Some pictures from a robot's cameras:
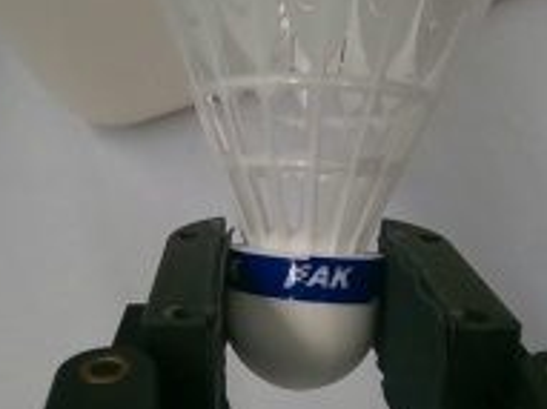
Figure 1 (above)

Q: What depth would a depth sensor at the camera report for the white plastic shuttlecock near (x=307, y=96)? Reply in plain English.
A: The camera sees the white plastic shuttlecock near (x=307, y=96) at a depth of 0.080 metres.
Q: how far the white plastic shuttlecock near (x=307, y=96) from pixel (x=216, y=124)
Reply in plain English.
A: The straight-line distance between the white plastic shuttlecock near (x=307, y=96) and pixel (x=216, y=124) is 0.014 metres.
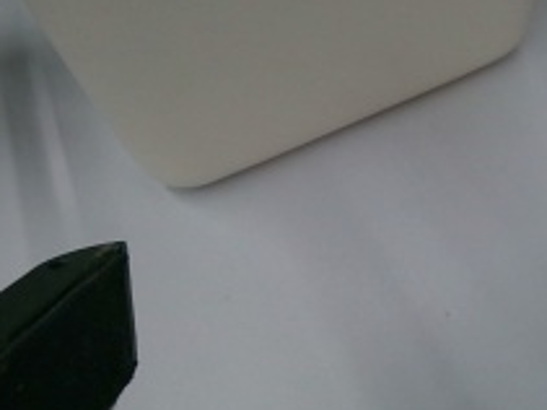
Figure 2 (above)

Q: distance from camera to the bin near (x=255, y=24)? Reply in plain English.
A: In camera coordinates, the bin near (x=255, y=24) has a depth of 0.244 metres.
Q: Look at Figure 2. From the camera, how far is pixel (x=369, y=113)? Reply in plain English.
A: In camera coordinates, pixel (x=369, y=113) has a depth of 0.313 metres.
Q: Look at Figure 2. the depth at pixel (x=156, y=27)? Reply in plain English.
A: Pixel (x=156, y=27) has a depth from the camera of 0.230 metres.
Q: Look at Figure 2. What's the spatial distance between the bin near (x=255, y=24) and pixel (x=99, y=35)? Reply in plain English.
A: The segment joining the bin near (x=255, y=24) and pixel (x=99, y=35) has a length of 0.062 metres.
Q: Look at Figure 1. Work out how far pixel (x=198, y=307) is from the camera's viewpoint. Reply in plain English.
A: The camera is separated from pixel (x=198, y=307) by 0.075 metres.
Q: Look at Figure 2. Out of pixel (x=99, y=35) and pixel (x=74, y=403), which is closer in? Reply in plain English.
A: Of pixel (x=99, y=35) and pixel (x=74, y=403), the lower depth value goes to pixel (x=74, y=403).
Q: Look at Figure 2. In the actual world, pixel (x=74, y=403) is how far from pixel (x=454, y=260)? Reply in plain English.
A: The distance separating pixel (x=74, y=403) and pixel (x=454, y=260) is roughly 0.216 metres.
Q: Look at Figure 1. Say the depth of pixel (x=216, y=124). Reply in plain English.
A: The distance between the camera and pixel (x=216, y=124) comes out to 0.086 metres.
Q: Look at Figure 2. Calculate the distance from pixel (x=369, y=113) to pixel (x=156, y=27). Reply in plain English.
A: Pixel (x=369, y=113) and pixel (x=156, y=27) are 0.130 metres apart.
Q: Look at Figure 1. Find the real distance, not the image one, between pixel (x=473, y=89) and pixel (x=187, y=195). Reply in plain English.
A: The actual distance between pixel (x=473, y=89) and pixel (x=187, y=195) is close to 0.116 metres.
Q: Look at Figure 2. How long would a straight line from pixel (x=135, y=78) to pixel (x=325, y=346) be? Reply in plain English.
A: Pixel (x=325, y=346) lies at a distance from pixel (x=135, y=78) of about 0.141 metres.
